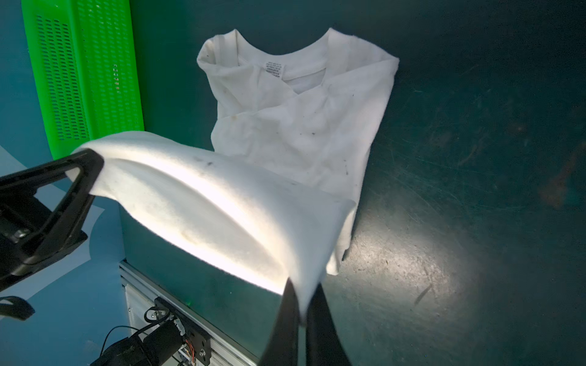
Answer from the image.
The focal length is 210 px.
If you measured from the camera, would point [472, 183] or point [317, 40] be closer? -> point [472, 183]
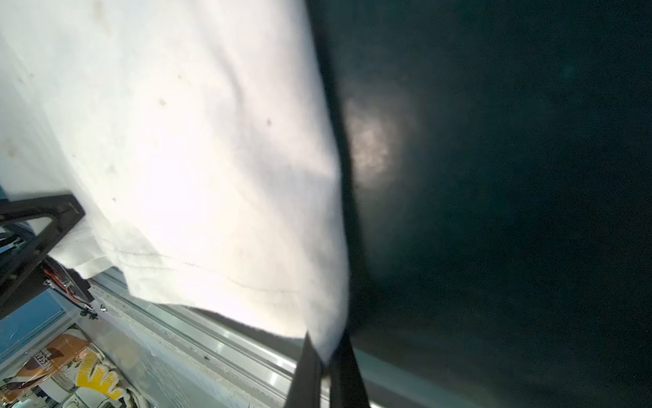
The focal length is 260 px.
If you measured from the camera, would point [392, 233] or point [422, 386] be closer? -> point [392, 233]
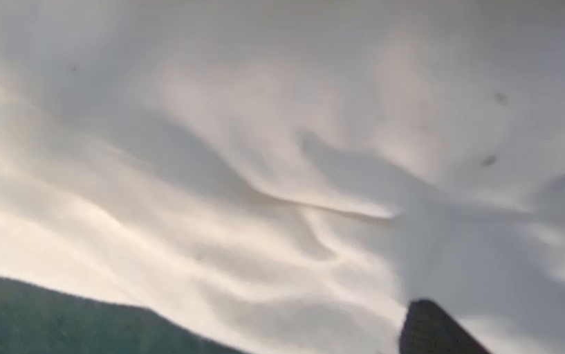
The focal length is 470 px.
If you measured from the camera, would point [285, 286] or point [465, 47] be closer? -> point [465, 47]
